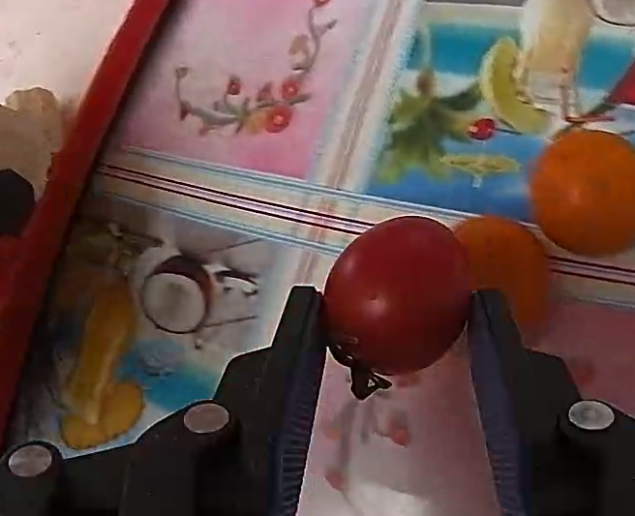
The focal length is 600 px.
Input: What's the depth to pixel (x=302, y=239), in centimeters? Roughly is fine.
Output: ~21 centimeters.
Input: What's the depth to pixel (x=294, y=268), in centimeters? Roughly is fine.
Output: ~20 centimeters.
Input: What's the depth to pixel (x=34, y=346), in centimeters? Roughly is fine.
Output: ~24 centimeters.
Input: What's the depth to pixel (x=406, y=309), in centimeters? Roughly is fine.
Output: ~11 centimeters.
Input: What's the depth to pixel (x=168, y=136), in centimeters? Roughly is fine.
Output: ~24 centimeters.
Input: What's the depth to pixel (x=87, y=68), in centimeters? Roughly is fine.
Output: ~27 centimeters.
